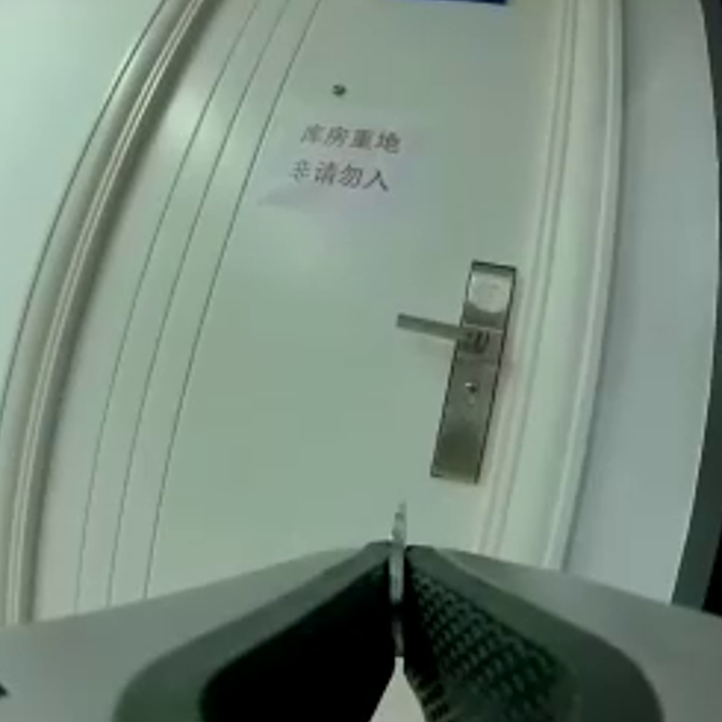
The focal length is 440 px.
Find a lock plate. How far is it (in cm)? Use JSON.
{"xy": [472, 366], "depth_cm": 67.5}
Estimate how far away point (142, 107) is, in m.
0.837
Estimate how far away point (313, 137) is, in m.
0.805
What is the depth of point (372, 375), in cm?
69.4
